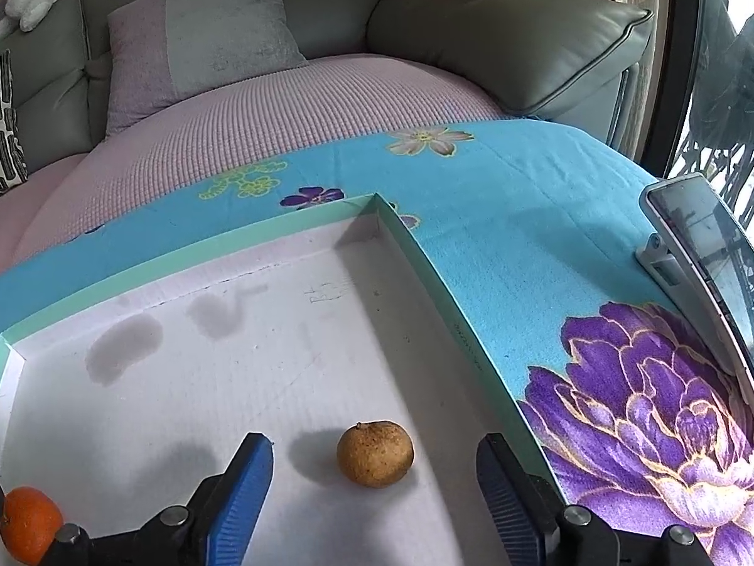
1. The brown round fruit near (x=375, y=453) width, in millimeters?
27 mm
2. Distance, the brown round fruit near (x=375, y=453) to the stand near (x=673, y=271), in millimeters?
222 mm
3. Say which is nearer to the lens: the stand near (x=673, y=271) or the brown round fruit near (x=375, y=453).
the brown round fruit
